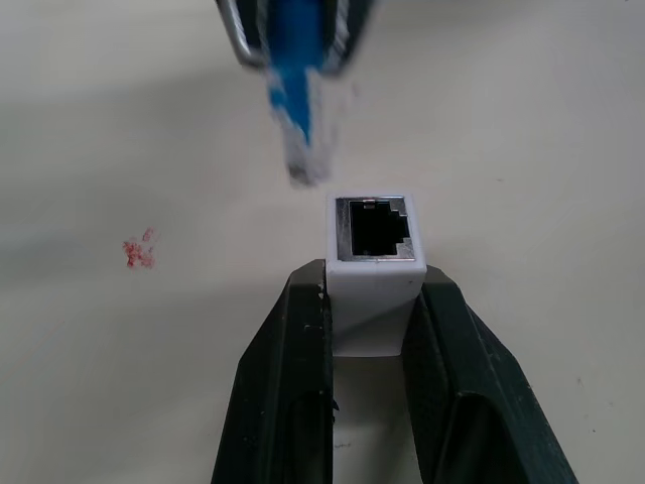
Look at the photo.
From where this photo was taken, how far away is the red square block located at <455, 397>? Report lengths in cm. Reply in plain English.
The camera can't see the red square block from here.

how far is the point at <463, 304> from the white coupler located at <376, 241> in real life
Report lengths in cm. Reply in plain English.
They're about 2.1 cm apart.

